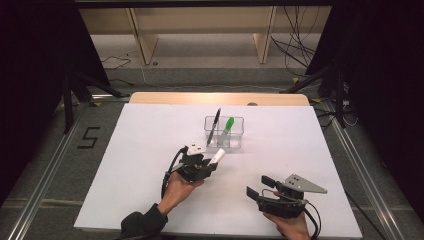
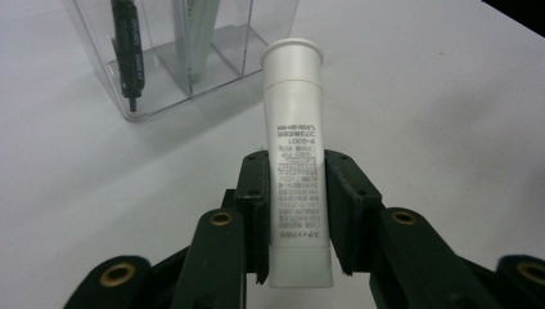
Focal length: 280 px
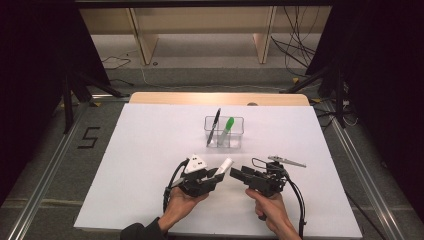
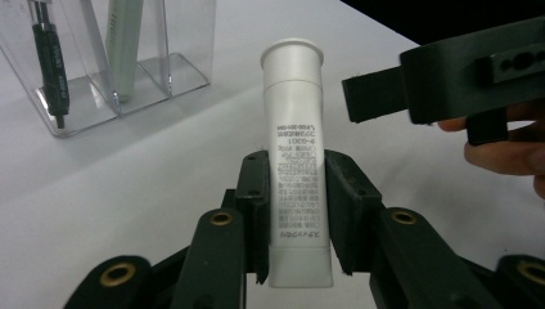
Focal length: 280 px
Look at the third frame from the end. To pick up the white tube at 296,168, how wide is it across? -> About 1.6cm.
